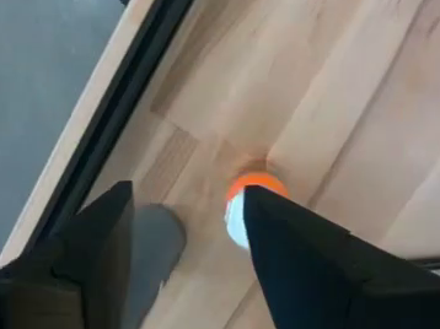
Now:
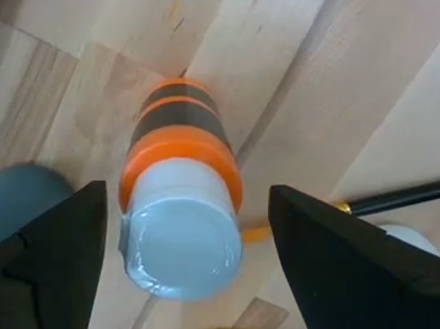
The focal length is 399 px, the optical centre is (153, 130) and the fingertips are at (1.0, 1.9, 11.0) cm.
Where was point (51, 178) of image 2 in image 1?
[170, 215]
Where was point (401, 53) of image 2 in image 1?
[417, 154]
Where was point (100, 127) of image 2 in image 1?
[207, 185]
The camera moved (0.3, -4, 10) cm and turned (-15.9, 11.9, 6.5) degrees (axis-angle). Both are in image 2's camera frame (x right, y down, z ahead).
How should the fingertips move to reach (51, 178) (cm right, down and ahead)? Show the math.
Match in image 1: (170, 215)
Lens distortion: small
Without the rotation = (170, 215) rotated by (15.9, -11.9, -6.5) degrees = (90, 105)
Disparity in y = 105 − 178 = -73 px
Pixels from centre = 105 − 130 = -25 px
Depth = (focal length × move down − pixels from centre × move ahead) / disparity = (399 × (-4) − (-25) × 10) / (-73) = (-1596 − (-250)) / (-73) = -1346 / (-73) = 18.4 cm
Right of the camera = (x − centre x) × depth / focal length = (51 − 153) × 18.4 / 399 = -4.7 cm
Down from the camera = (y − centre y) × depth / focal length = (178 − 130) × 18.4 / 399 = 2.2 cm
Offset = (right, down, depth) − fingertips = (-4.7, 2.2, 18.4) − (1.0, 1.9, 11.0) = (-5.7, 0.3, 7.4) cm
Between the fingers? no
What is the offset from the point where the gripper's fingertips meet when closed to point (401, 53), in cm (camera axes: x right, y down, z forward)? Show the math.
Match in image 1: (417, 154)
Lens distortion: small
Without the rotation = (417, 154) rotated by (15.9, -11.9, -6.5) degrees = (311, 21)
Disparity in x = 311 − 401 = -90 px
Pixels from centre = 311 − 153 = 158 px
Depth = (focal length × move right − pixels from centre × move ahead) / disparity = (399 × 0.3 − 158 × 10) / (-90) = (119.7 − 1580) / (-90) = -1460.3 / (-90) = 16.2 cm
Right of the camera ≈ 10.2 cm
Down from the camera ≈ -3.2 cm
Offset = (right, down, depth) − fingertips = (10.2, -3.2, 16.2) − (1.0, 1.9, 11.0) = (9.2, -5.1, 5.2) cm
Between the fingers? no
